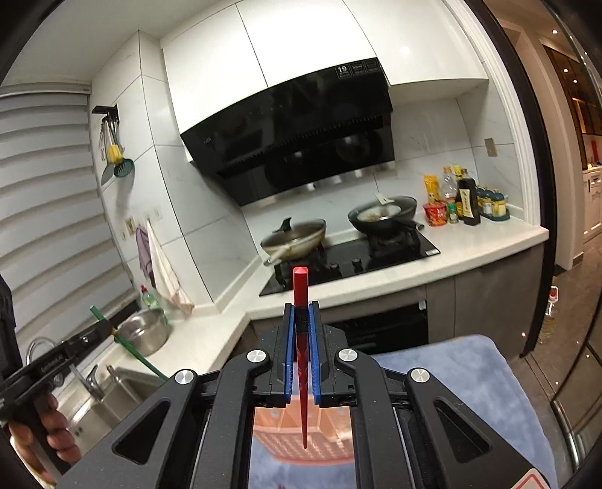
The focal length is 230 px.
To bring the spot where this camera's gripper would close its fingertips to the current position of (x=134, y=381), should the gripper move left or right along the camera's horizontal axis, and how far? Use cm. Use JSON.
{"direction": "left", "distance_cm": 61.9}

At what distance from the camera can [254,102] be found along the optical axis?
78.0 cm

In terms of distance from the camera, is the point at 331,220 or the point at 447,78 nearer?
the point at 447,78

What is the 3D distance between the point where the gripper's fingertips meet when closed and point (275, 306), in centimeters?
74.2

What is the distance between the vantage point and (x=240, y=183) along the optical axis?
1.153m

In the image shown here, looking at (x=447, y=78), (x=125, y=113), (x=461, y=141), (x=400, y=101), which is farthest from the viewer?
(x=461, y=141)

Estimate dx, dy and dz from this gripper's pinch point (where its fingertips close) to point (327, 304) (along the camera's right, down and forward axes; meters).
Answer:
(0.086, 0.145, 0.676)

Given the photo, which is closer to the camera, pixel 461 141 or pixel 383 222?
pixel 383 222

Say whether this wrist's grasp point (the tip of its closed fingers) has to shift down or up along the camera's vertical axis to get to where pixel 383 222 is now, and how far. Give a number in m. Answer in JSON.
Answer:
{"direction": "up", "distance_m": 0.156}

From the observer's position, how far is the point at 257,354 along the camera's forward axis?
0.077 m

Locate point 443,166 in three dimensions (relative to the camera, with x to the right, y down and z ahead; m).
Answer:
(0.797, -0.487, 1.081)

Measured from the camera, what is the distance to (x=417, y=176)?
113.1cm

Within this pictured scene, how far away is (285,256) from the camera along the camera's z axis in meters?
0.993

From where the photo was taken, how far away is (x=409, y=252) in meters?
0.873

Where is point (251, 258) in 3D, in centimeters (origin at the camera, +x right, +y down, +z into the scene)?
(-29.6, 3.4, 133.7)

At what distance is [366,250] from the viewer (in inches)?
41.58

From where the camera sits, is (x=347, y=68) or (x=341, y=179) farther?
(x=341, y=179)

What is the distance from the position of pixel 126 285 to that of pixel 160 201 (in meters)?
0.515

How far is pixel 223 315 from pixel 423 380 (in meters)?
0.936

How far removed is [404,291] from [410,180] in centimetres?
70.8

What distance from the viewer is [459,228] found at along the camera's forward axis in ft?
2.998

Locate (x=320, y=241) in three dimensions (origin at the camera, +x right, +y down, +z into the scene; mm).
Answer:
(77, -49, 1030)

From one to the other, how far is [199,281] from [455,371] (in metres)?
0.914

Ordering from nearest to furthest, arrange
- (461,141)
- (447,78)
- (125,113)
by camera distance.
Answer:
(447,78), (125,113), (461,141)

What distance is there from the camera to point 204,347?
2.286ft

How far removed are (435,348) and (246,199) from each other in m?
1.129

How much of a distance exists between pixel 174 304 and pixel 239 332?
36.6 centimetres
